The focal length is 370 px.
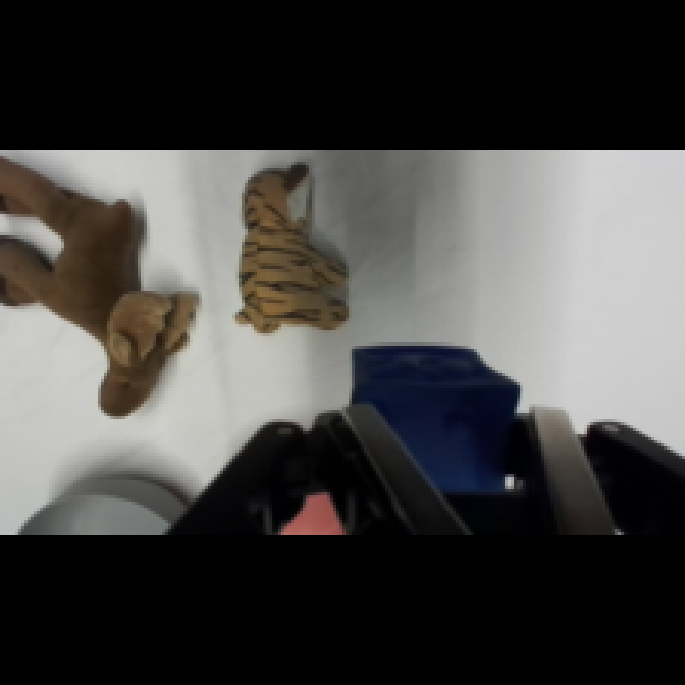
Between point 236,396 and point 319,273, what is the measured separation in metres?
0.16

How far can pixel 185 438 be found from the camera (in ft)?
1.27

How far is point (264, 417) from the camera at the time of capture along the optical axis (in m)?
0.38

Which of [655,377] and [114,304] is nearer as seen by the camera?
[114,304]

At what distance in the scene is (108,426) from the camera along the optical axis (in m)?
0.38

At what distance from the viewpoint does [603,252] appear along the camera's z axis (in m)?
0.35

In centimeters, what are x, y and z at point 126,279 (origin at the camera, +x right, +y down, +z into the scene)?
(-19.0, -5.9, 32.4)

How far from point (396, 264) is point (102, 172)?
0.27 metres

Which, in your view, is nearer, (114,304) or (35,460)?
(114,304)

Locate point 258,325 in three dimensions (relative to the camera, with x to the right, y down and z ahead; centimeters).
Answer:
(-7.4, -1.9, 31.9)

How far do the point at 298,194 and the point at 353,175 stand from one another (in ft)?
0.23

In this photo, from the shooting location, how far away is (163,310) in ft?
1.02

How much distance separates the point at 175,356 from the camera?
0.36 m

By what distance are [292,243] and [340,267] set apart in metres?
0.05

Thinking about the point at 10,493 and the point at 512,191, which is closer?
the point at 512,191

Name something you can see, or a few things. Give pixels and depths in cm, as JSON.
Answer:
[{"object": "striped tiger toy", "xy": [285, 270], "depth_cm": 28.6}, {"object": "brown toy animal", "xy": [96, 288], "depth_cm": 30.2}, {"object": "blue cube", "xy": [435, 405], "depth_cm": 12.7}]

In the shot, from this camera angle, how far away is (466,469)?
0.13m

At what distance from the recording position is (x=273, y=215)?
28.4cm
